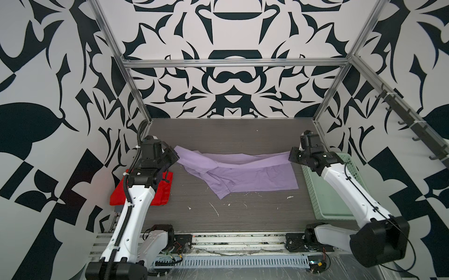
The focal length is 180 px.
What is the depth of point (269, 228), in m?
0.795
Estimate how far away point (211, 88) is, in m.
1.105
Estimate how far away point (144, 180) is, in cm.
50.8
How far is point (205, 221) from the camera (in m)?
0.819
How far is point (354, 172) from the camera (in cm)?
90.5
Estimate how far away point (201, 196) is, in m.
0.894
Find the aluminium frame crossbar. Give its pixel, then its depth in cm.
(237, 62), 91.4 cm
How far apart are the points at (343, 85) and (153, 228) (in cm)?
118.8
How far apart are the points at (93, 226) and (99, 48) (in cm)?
79.2
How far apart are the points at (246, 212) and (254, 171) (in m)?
0.222
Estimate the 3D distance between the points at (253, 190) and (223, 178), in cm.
16.7
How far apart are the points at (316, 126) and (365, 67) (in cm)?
48.7
